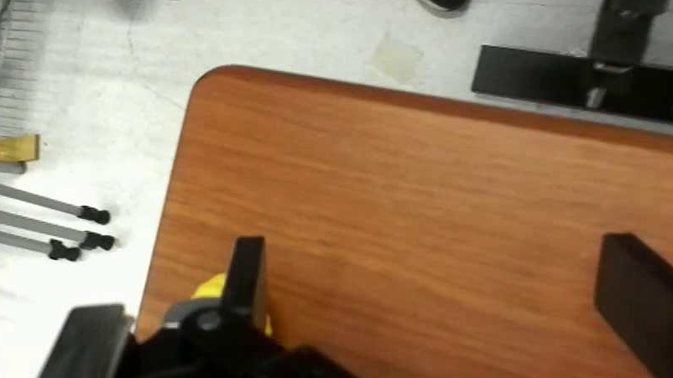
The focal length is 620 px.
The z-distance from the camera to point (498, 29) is 94.0 centimetres.
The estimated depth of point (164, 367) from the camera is 10.9 centimetres.
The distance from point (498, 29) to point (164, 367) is 91.8 centimetres.
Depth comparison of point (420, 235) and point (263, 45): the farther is point (263, 45).
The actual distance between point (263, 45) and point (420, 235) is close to 91.4 centimetres.
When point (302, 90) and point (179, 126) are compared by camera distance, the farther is point (179, 126).
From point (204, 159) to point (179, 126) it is 90.3 centimetres.
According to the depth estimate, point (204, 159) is 24.2 centimetres from the camera.
